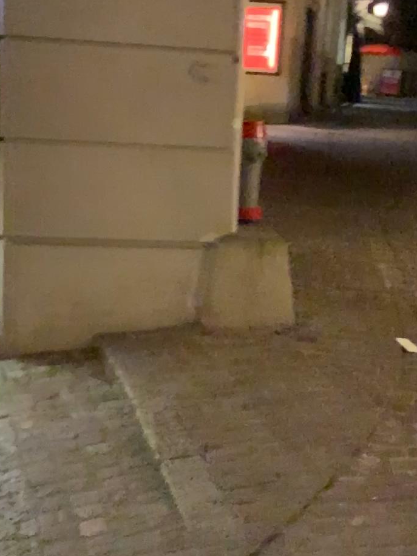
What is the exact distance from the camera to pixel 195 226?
4.88 meters

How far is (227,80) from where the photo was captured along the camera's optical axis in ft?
15.8

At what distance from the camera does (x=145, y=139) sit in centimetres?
476

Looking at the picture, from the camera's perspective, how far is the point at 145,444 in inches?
142

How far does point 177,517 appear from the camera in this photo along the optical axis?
307cm

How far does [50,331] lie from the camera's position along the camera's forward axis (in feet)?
15.7

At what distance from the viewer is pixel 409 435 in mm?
3600

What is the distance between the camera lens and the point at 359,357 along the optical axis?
4.39 metres

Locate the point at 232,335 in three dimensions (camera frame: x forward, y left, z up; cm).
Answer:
(468, -11, -28)

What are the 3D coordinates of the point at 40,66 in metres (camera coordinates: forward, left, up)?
(4.59, 0.79, 0.99)

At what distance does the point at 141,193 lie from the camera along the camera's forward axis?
4803mm

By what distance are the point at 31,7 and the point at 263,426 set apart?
88.9 inches

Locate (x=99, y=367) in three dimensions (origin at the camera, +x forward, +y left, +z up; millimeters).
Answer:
(4481, 504, -415)
